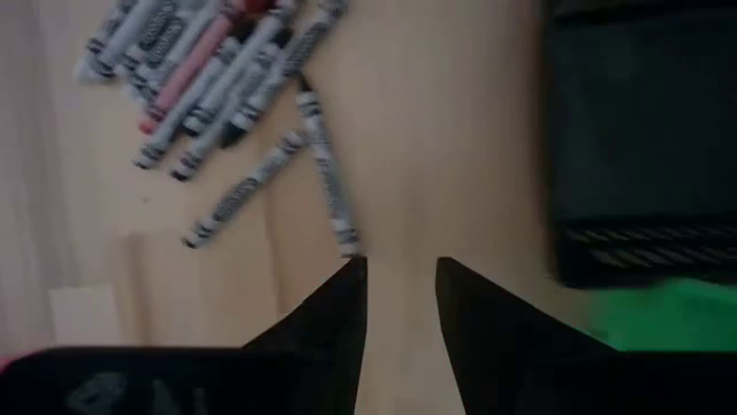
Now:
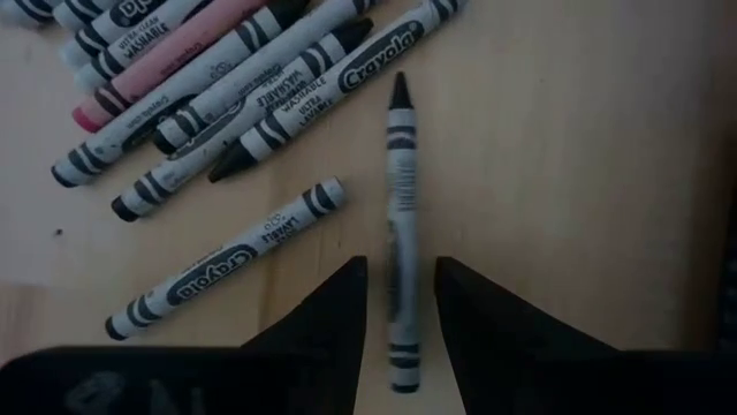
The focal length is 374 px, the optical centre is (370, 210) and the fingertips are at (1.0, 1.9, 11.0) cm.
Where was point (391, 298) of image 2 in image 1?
[332, 205]
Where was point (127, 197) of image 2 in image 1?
[177, 167]
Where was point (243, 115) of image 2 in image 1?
[230, 105]
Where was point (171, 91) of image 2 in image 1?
[187, 100]
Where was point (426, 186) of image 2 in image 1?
[343, 129]
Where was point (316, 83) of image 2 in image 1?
[268, 76]
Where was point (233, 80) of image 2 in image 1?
[220, 85]
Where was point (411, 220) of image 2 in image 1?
[332, 156]
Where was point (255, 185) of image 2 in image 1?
[247, 146]
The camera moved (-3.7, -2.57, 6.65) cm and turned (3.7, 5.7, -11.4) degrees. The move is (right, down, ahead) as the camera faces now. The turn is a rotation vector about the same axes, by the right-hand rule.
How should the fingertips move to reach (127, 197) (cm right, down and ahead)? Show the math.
Match in image 1: (177, 167)
Lens distortion: small
Without the rotation = (177, 167) rotated by (-3.7, -5.7, 11.4) degrees = (140, 147)
Parallax in y = 147 - 197 = -50 px
Pixels from centre = 147 - 210 = -63 px
Depth = (focal length * move down - pixels from centre * move ahead) / parallax = (374 * (-2.57) - (-63) * 6.65) / (-50) = (-961.18 - (-418.95)) / (-50) = -542.23 / (-50) = 10.8 cm
Right of the camera = (x - centre x) * depth / focal length = (127 - 370) * 10.8 / 374 = -7.0 cm
Down from the camera = (y - centre y) * depth / focal length = (197 - 210) * 10.8 / 374 = -0.4 cm
From the fingertips = (right, down, depth) - fingertips = (-7.0, -0.4, 10.8) - (1.0, 1.9, 11.0) = (-8.0, -2.3, -0.2) cm
Between the fingers? no
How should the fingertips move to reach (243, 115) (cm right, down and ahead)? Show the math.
Match in image 1: (230, 105)
Lens distortion: small
Without the rotation = (230, 105) rotated by (-3.7, -5.7, 11.4) degrees = (211, 97)
Parallax in x = 211 - 243 = -32 px
Pixels from centre = 211 - 370 = -159 px
Depth = (focal length * move right - pixels from centre * move ahead) / parallax = (374 * (-3.7) - (-159) * 6.65) / (-32) = (-1383.8 - (-1057.35)) / (-32) = -326.45 / (-32) = 10.2 cm
Right of the camera = (x - centre x) * depth / focal length = (243 - 370) * 10.2 / 374 = -3.5 cm
Down from the camera = (y - centre y) * depth / focal length = (115 - 210) * 10.2 / 374 = -2.6 cm
From the fingertips = (right, down, depth) - fingertips = (-3.5, -2.6, 10.2) - (1.0, 1.9, 11.0) = (-4.5, -4.5, -0.8) cm
Between the fingers? no
